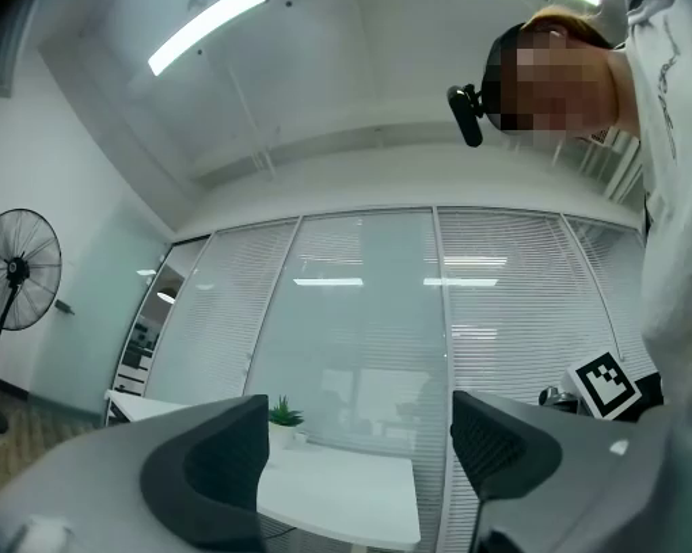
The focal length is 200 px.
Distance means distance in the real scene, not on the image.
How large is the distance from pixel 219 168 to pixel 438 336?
10.895 feet

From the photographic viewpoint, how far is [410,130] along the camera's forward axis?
1886 millimetres

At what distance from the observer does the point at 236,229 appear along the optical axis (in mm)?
1925

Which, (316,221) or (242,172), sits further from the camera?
(242,172)

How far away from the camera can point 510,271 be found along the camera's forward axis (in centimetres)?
97.3

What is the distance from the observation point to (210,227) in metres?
2.067

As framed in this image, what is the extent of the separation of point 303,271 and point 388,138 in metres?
1.776

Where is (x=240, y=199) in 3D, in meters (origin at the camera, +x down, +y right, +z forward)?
(-0.891, -1.214, 2.220)

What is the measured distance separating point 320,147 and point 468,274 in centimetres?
217.3

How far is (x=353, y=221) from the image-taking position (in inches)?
59.97

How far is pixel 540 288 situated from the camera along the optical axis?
2.829ft

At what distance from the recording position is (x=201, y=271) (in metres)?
1.711

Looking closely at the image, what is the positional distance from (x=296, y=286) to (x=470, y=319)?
103.3 centimetres

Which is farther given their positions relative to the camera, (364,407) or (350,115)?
(350,115)

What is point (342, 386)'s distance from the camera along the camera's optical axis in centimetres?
89.3

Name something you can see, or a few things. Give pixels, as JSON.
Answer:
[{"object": "table", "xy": [342, 494]}]

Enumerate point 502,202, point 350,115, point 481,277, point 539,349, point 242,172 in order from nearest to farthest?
point 539,349 → point 481,277 → point 502,202 → point 350,115 → point 242,172

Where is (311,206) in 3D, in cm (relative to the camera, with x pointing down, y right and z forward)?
(-60.0, -30.0, 173.3)
